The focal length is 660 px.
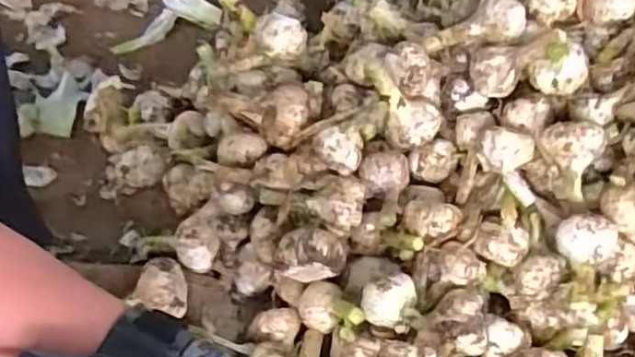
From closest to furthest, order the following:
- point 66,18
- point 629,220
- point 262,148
point 629,220, point 262,148, point 66,18

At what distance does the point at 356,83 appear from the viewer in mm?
723

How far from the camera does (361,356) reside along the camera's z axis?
597mm

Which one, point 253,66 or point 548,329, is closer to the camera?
point 548,329

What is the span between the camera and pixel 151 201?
816mm

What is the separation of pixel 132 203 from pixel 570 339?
1.732 ft

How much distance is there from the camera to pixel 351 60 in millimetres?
721

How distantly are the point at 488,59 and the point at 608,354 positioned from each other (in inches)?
12.69

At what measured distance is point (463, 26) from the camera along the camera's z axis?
2.227ft

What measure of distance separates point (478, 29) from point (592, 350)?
13.00 inches

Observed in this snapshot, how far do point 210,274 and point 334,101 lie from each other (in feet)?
0.74

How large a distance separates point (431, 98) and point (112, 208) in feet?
1.32

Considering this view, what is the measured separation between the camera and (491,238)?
616mm

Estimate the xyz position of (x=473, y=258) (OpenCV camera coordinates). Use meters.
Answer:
(0.147, 0.076, 0.611)

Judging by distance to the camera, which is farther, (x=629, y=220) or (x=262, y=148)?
(x=262, y=148)

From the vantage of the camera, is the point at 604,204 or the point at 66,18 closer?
the point at 604,204

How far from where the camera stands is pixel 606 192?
62.3cm

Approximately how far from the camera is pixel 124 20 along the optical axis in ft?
3.56

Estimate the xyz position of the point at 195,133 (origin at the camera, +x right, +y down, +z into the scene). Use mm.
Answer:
(-133, -48, 741)

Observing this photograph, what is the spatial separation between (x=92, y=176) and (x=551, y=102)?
1.798ft

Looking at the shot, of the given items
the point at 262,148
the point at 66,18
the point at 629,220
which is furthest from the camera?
the point at 66,18

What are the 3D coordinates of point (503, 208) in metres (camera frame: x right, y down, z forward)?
(0.185, 0.030, 0.646)

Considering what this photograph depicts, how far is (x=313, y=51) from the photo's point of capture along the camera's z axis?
85.0 cm
